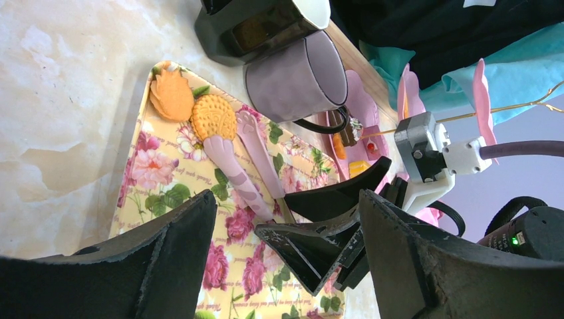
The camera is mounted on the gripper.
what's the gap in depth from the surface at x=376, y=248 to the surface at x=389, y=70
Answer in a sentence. The surface at x=389, y=70 is more remote from the camera than the surface at x=376, y=248 by 53.8 centimeters.
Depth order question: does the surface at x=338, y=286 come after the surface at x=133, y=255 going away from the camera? Yes.
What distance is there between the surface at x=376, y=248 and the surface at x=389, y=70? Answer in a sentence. The actual distance between the surface at x=376, y=248 and the surface at x=389, y=70 is close to 62.3 centimeters.
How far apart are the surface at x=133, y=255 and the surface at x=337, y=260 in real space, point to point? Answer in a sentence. From the surface at x=133, y=255 to the surface at x=337, y=260 it is 18.0 centimeters.
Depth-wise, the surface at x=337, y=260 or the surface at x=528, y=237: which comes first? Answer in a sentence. Of the surface at x=337, y=260 and the surface at x=528, y=237, the camera is closer to the surface at x=528, y=237.
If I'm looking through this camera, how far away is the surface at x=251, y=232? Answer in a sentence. In this image, the depth of the surface at x=251, y=232 is roughly 27.5 centimeters.
